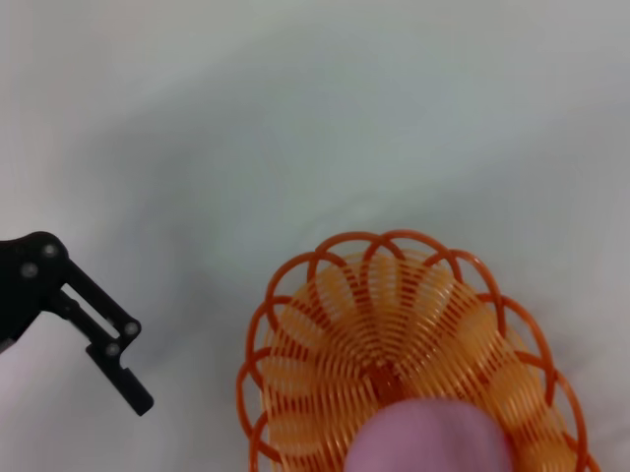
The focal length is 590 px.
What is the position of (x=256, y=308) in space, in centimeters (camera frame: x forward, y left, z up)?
(29.3, 3.2, -3.5)

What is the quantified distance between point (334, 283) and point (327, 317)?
0.048 ft

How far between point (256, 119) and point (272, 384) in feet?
0.532

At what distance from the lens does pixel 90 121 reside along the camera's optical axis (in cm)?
36.8

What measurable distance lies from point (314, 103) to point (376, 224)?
3.33 inches

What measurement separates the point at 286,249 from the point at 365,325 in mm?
68

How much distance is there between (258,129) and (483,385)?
0.185m

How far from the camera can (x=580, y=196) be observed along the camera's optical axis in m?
0.278

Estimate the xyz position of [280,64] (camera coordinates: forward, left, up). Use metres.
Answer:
(0.352, 0.024, 0.102)

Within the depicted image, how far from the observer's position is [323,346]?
0.253 meters

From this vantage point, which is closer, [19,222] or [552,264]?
[552,264]

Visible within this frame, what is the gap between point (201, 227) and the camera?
31.9cm

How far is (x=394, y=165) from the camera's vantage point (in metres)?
0.308

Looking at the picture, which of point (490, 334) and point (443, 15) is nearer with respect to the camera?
point (490, 334)

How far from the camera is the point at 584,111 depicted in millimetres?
295

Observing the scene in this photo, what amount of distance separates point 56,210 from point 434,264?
0.223 m

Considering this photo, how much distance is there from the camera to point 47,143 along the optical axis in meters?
0.369

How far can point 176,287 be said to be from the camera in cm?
30.8

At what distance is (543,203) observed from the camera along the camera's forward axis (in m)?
0.281

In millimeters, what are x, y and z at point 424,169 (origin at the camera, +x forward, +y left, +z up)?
(303, -52, 34)

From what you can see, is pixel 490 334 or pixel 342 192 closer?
pixel 490 334
